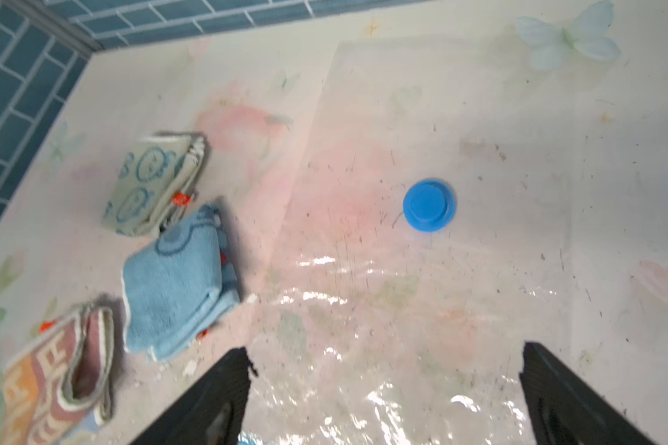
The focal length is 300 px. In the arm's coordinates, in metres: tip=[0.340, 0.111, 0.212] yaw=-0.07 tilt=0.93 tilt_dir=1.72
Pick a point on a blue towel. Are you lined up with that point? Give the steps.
Blue towel: at (180, 291)
Spot straight below the gripper: (440, 346)
Error right in the picture ≈ -0.286 m
Error up in the picture ≈ 0.047 m
Picture right, in the arm's axes = (cos(yaw), sin(yaw)) = (cos(-0.07), sin(-0.07)) = (0.998, -0.070)
Picture up, in the arm's axes = (-sin(yaw), cos(yaw)) = (0.070, 0.998)
Move = error right · picture right + error up · picture up = -0.286 · (0.998, -0.070) + 0.047 · (0.070, 0.998) = (-0.282, 0.067) m
Goal = tip + move = (0.340, 0.111) + (-0.282, 0.067) = (0.058, 0.178) m
Distance to move = √((-0.282)² + 0.067²) = 0.290 m
Lined up (within 0.02 m)? 0.290 ≥ 0.02, so no
